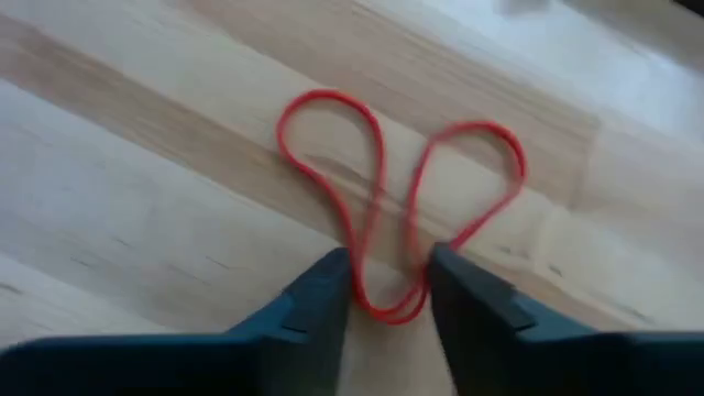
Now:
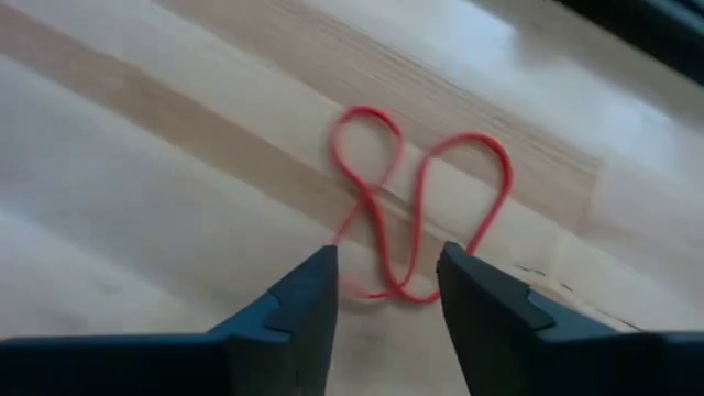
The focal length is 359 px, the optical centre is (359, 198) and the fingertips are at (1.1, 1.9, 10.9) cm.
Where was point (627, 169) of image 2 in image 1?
[629, 131]
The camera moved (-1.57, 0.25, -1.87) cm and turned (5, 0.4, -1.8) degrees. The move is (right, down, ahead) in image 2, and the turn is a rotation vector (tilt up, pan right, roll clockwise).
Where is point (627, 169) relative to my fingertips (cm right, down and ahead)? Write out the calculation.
In image 1: (629, 131)
Lens distortion: small
Corrected for the turn = (629, 131) rotated by (-5, -0.4, 1.8) degrees = (624, 172)
Disparity in x = 624 − 627 = -3 px, too small to triangulate
Depth by eye ≈ 15.5 cm
Right of the camera = (x − centre x) × depth / focal length = (627 − 359) × 15.5 / 359 = 11.6 cm
Down from the camera = (y − centre y) × depth / focal length = (169 − 198) × 15.5 / 359 = -1.3 cm
From the fingertips = (right, down, depth) − fingertips = (11.6, -1.3, 15.5) − (1.1, 1.9, 10.9) = (10.5, -3.2, 4.6) cm
Is that point where the fingertips would close? no
